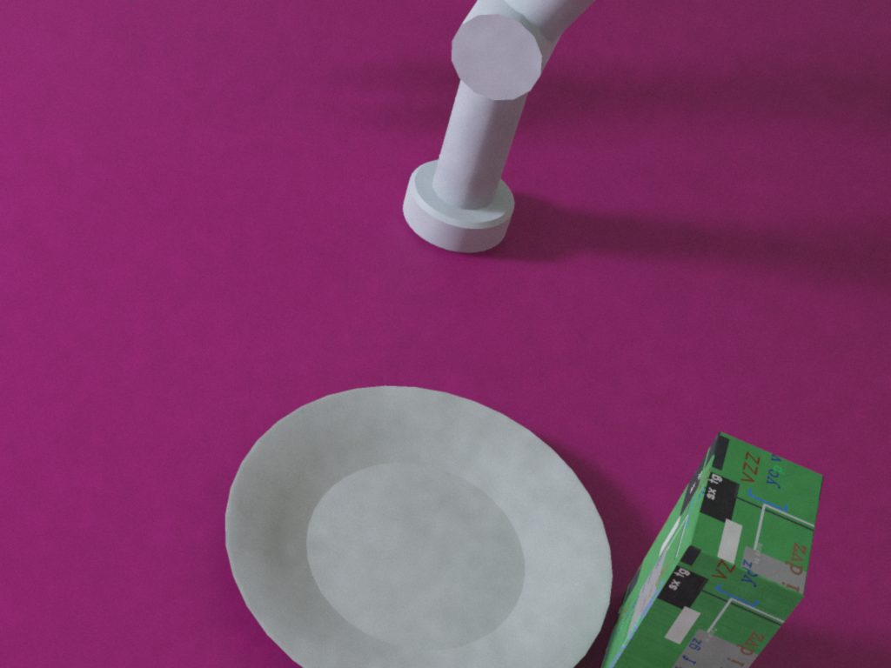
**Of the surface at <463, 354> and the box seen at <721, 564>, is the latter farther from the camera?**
no

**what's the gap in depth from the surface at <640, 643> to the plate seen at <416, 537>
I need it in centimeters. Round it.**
11

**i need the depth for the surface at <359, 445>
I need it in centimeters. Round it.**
86

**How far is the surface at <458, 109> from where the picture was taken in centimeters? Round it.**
98

